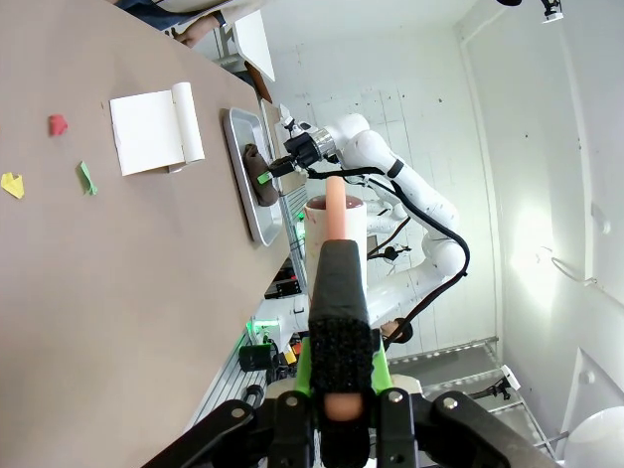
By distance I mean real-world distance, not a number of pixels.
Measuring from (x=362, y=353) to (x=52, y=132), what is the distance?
0.357 meters

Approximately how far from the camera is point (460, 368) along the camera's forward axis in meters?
3.784

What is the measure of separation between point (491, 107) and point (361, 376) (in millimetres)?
3812

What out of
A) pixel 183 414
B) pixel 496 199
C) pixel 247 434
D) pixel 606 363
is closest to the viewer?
pixel 247 434

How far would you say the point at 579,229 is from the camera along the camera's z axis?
2124 millimetres

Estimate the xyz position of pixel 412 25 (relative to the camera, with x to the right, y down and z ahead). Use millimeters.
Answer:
(1083, -2254, 3344)

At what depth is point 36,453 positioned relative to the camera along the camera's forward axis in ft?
0.613

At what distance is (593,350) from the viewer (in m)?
1.980

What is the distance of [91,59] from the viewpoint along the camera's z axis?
35.2cm

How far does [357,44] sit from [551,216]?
2663 mm

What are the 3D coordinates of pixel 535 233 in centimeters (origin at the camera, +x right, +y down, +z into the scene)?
(201.7, -1.7, 284.0)

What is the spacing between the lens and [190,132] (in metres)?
0.437

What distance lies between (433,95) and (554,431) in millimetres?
3661

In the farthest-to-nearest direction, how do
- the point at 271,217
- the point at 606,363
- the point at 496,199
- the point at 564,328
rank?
the point at 496,199 > the point at 564,328 > the point at 606,363 > the point at 271,217

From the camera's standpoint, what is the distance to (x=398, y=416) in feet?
0.286

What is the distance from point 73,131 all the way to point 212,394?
65.5 cm

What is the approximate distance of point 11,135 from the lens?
231mm

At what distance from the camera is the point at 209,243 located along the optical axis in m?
0.634

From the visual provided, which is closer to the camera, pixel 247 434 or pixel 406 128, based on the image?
pixel 247 434

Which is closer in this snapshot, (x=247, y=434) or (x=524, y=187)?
(x=247, y=434)

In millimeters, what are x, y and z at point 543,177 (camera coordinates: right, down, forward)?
(1905, -476, 2535)

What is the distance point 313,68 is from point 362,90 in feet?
1.962

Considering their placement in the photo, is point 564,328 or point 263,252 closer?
point 263,252
